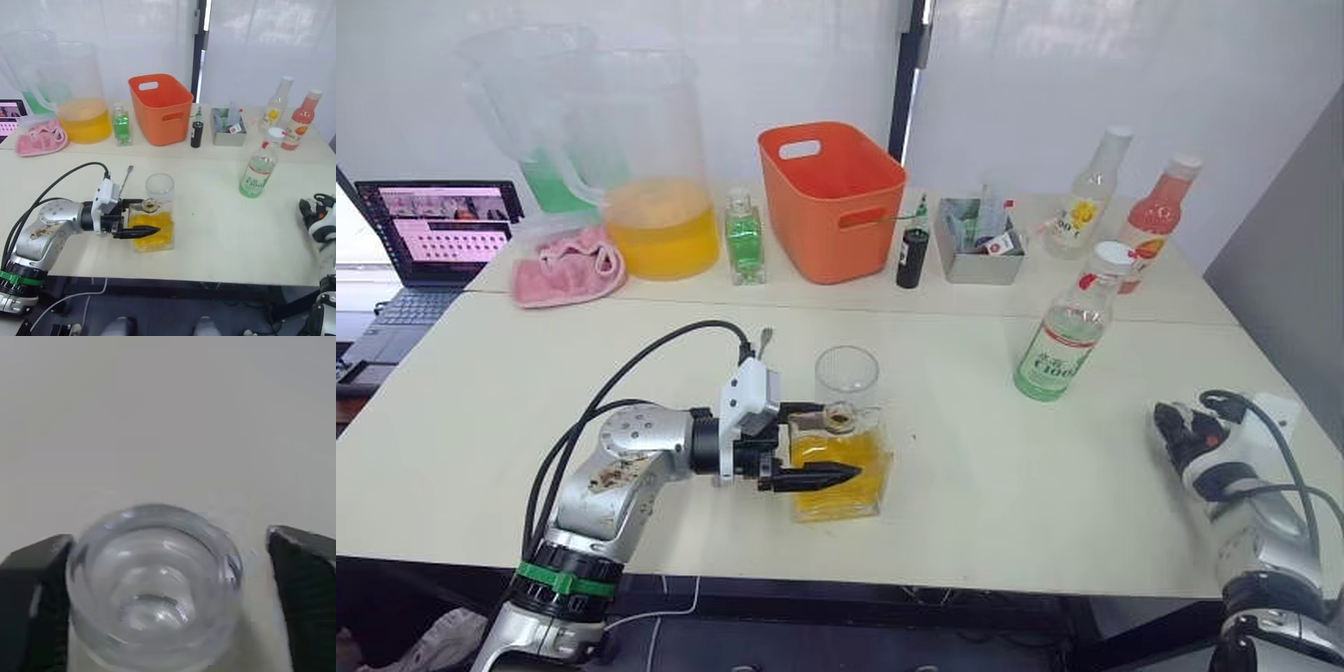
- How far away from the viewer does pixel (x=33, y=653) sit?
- 64mm
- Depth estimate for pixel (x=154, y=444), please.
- 152mm
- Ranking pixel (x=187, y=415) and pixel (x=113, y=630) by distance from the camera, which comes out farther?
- pixel (x=187, y=415)
